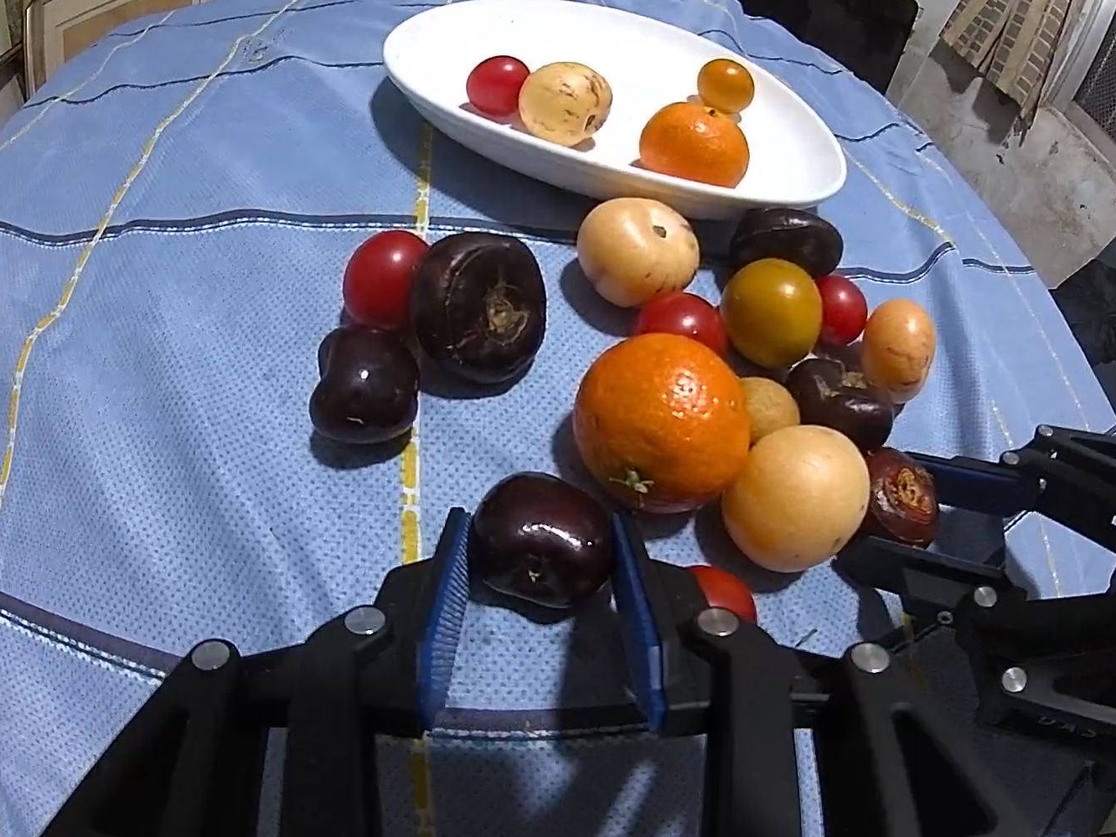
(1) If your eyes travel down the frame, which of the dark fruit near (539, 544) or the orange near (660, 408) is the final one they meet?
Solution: The dark fruit
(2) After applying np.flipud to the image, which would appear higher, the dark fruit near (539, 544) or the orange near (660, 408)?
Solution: The dark fruit
